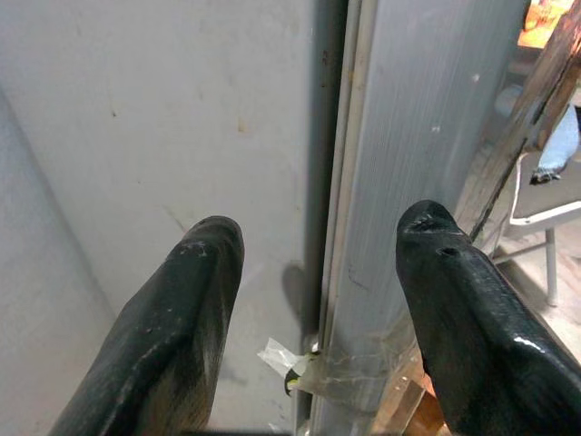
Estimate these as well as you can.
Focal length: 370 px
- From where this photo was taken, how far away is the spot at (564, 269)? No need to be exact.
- About 117cm.
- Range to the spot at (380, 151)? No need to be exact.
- About 11cm.
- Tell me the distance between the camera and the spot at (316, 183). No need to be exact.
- About 13cm.
